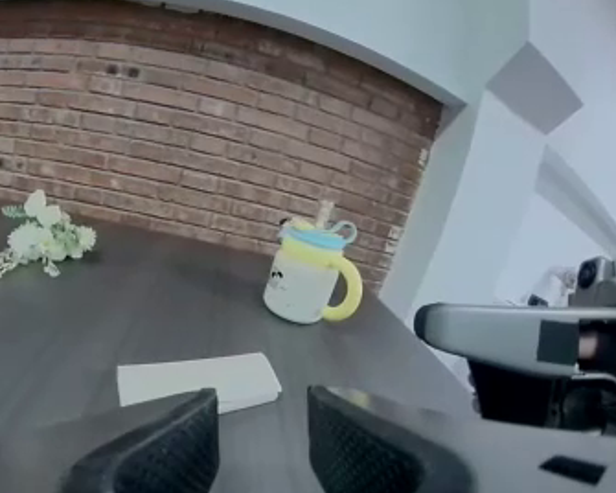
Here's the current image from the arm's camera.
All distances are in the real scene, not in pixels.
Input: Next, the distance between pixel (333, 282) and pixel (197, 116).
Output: Approx. 65.6 centimeters
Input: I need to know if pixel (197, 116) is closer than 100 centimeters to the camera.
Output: Yes
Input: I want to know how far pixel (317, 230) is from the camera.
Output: Approx. 45.5 centimeters
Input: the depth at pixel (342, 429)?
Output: Approx. 8.6 centimeters
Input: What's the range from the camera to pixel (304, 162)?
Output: Approx. 89.9 centimeters
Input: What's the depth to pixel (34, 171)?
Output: Approx. 63.0 centimeters
